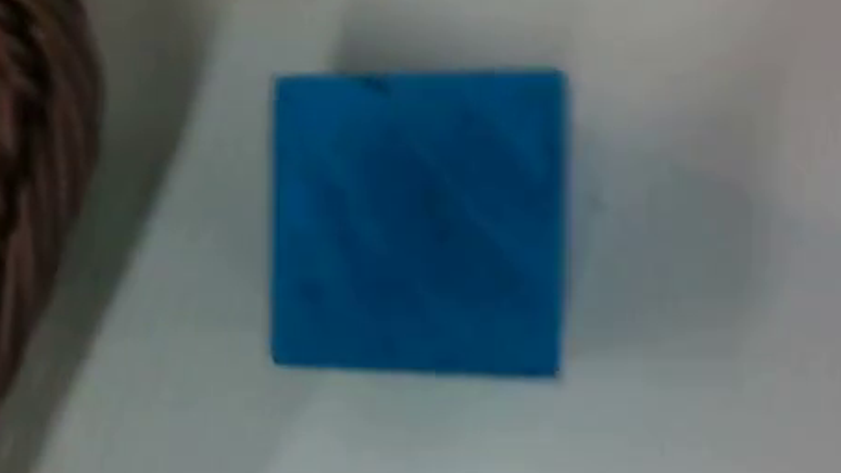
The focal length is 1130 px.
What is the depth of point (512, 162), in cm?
18.3
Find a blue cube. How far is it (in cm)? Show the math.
Pixel: (421, 262)
Edges: (417, 370), (422, 75)
Size in the image = √((422 - 417)² + (370 - 75)²) = 295 px
Physical size ≈ 4.8 cm
Depth = focal length × physical size / size in the image = 1130 × 4.8 / 295 = 18.4 cm
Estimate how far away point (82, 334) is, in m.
0.250
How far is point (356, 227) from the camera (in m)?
0.189
